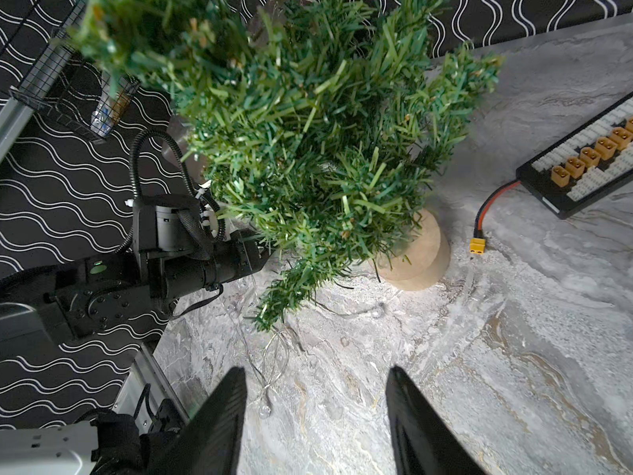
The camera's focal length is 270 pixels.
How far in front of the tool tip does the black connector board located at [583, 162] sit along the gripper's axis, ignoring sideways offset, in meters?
0.207
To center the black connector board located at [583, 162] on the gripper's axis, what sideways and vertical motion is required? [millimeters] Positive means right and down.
(262, -28)
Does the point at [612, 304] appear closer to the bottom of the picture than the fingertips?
no
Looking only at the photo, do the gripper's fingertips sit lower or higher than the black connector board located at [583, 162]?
lower
